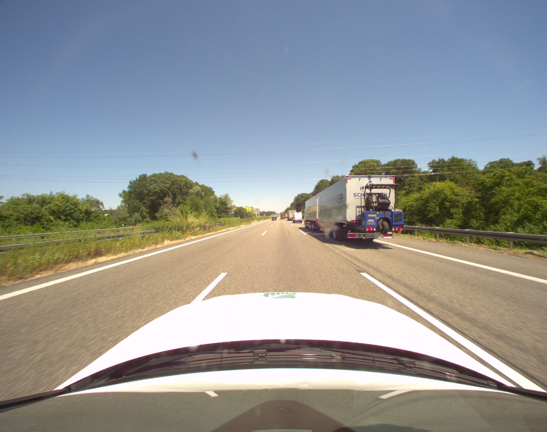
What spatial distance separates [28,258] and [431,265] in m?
11.9

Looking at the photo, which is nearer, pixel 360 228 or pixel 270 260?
pixel 270 260

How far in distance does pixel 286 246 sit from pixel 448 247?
25.4ft

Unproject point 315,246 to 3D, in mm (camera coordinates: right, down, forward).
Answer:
(1892, 1583, 10194)

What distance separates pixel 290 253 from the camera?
8.43 meters

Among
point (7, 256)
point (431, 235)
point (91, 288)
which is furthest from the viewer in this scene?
point (431, 235)

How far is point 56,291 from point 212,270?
126 inches

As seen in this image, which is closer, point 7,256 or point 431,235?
point 7,256

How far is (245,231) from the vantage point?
21.6 meters

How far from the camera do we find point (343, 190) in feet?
36.2

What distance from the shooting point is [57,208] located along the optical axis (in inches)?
1084

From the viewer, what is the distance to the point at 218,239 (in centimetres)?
1454

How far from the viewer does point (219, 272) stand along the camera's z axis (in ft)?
18.7

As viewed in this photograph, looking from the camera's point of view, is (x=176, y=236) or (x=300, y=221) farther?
(x=300, y=221)

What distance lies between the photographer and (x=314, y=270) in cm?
573

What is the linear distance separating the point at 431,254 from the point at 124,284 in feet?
33.5

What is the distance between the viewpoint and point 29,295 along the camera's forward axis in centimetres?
410

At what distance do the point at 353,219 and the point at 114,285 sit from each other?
8810 millimetres

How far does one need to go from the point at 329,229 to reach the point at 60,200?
119 feet

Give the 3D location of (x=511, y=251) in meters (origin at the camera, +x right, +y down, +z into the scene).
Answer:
(9.58, 1.49, 8.36)

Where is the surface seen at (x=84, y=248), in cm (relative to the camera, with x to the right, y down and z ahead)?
(-737, 128, 784)

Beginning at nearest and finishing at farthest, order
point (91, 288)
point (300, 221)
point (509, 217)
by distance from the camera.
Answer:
point (91, 288), point (509, 217), point (300, 221)

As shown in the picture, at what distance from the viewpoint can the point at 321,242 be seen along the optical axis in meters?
12.0
